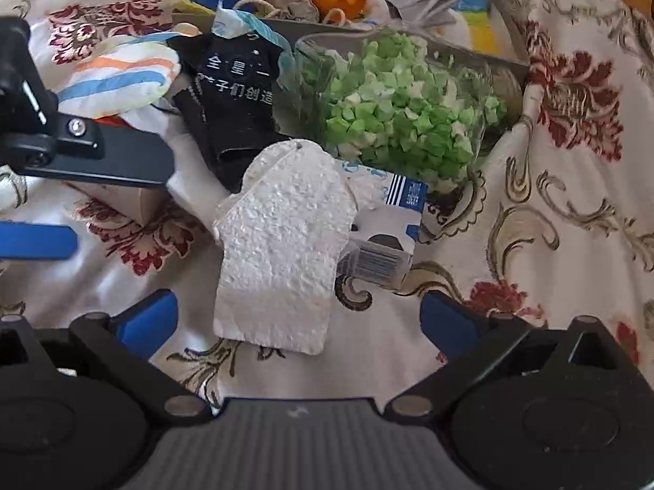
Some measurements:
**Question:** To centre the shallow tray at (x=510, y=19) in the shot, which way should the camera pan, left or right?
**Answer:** Right

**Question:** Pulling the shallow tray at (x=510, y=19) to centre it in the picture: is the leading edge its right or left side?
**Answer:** Left

